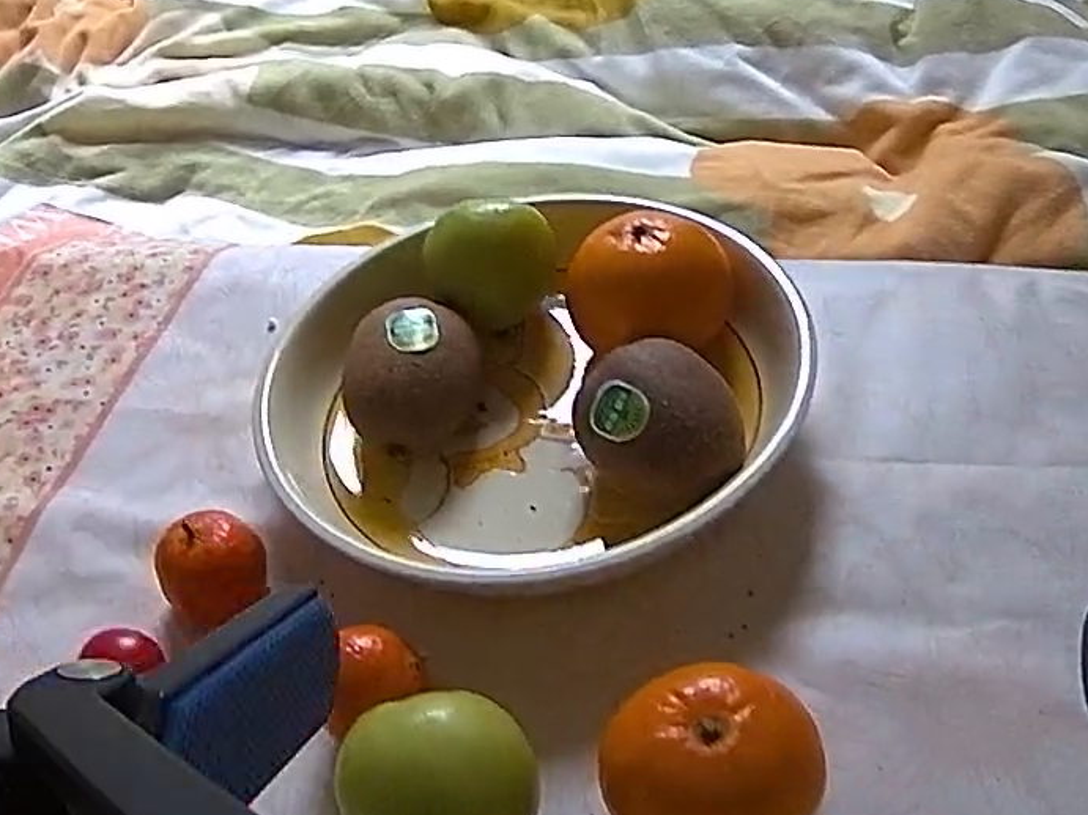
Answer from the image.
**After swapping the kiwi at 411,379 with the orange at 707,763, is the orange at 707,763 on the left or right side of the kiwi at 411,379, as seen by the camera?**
left

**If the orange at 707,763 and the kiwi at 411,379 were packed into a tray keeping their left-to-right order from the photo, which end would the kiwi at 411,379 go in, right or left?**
left

